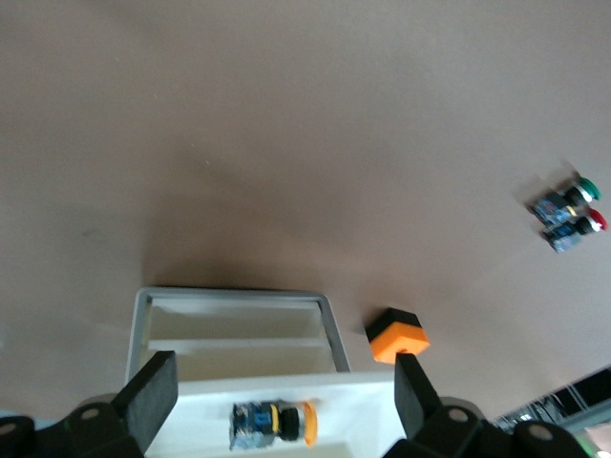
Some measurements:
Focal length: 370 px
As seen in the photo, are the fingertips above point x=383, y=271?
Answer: No.
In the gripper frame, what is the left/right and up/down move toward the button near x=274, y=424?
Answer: Left by 0.8 in, down by 4.9 in.
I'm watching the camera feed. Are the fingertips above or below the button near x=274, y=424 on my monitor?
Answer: Above.
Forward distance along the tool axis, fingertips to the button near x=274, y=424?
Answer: Around 6.2 in.
